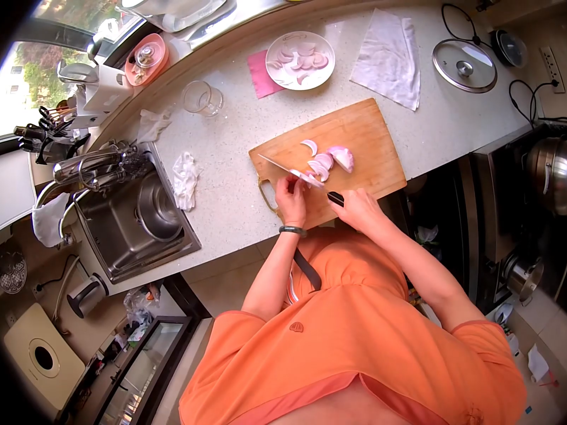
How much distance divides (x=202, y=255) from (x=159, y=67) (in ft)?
1.914

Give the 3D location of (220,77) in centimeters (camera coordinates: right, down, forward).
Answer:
(-18.8, -37.4, 51.4)

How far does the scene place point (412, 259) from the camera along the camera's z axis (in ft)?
1.150

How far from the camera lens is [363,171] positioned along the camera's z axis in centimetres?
52.7

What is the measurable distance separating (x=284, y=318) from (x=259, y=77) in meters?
0.555

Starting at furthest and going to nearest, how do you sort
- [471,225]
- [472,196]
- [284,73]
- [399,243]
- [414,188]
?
[414,188] > [471,225] > [472,196] > [284,73] > [399,243]

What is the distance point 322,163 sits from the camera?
52.2cm

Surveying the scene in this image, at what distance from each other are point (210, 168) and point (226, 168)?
1.94 inches

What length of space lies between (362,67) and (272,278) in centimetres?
57.2

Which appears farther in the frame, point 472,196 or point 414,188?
point 414,188

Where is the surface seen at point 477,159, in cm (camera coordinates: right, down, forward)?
(59.8, -16.0, 46.1)

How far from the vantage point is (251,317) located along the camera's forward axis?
0.350 m

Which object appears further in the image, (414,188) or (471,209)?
(414,188)

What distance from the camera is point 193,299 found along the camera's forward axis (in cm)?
184.3

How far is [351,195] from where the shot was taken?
42.8cm

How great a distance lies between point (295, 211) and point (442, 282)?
0.347 meters

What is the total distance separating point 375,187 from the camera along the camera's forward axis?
531 millimetres

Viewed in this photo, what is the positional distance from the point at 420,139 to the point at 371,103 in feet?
0.593

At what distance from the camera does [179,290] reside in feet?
5.936

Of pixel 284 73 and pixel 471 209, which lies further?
pixel 471 209

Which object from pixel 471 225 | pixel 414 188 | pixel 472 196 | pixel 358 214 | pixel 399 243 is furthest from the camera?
pixel 414 188

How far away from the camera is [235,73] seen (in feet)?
1.652

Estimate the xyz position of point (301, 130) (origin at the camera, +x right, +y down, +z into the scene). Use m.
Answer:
(0.043, -0.202, 0.514)
